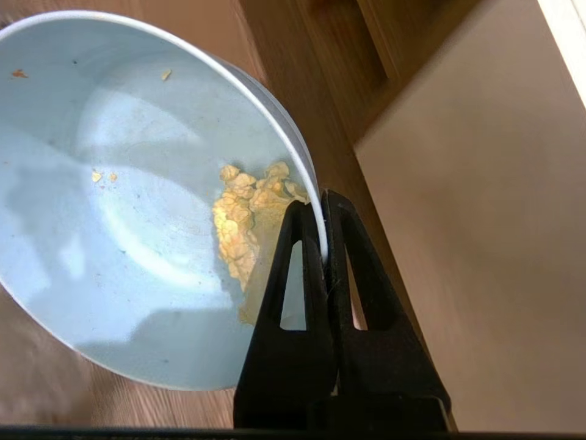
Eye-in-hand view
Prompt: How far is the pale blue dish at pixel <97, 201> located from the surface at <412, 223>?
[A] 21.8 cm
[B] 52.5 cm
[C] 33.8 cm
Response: [C] 33.8 cm

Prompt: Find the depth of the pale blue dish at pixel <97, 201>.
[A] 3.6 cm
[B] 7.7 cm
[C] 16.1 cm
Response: [C] 16.1 cm

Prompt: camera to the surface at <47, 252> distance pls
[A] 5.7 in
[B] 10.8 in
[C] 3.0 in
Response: [A] 5.7 in

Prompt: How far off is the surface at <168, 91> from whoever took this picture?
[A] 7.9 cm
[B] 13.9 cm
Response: [B] 13.9 cm

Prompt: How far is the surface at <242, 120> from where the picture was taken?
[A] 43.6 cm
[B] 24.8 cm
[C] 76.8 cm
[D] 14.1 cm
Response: [D] 14.1 cm

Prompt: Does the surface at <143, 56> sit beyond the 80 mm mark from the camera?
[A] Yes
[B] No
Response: [A] Yes

